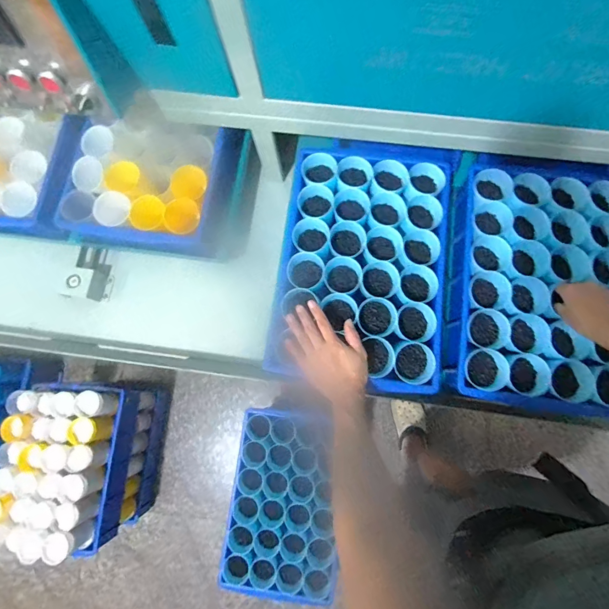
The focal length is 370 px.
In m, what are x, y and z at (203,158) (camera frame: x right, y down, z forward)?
(-0.193, -0.280, 0.695)

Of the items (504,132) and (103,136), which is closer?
(504,132)

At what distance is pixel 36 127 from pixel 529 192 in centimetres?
94.1

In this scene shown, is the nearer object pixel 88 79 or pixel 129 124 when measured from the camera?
pixel 88 79

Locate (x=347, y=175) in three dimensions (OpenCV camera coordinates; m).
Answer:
(0.081, -0.242, 0.674)

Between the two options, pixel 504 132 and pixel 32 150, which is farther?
pixel 32 150

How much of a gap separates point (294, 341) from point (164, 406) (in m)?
0.84

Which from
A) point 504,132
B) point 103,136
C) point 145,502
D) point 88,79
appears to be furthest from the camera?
point 145,502

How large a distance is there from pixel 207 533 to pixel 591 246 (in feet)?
4.18

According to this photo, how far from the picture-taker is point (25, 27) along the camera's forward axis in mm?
445

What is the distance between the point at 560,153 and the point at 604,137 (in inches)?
2.39

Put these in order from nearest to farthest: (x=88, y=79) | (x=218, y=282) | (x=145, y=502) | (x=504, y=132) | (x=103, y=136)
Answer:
1. (x=88, y=79)
2. (x=504, y=132)
3. (x=103, y=136)
4. (x=218, y=282)
5. (x=145, y=502)

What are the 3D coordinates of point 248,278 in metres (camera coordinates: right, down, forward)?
(-0.148, -0.072, 0.992)

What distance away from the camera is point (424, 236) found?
2.057 ft

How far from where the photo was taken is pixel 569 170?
614 mm

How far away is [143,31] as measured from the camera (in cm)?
47.9

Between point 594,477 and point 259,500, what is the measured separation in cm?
110.3

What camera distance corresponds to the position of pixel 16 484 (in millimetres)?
911

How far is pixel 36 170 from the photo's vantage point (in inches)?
26.79

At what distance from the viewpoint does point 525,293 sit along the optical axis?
637 millimetres

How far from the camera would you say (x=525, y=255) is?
636 millimetres

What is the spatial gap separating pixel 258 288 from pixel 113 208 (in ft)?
1.47

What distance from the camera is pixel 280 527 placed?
914 mm
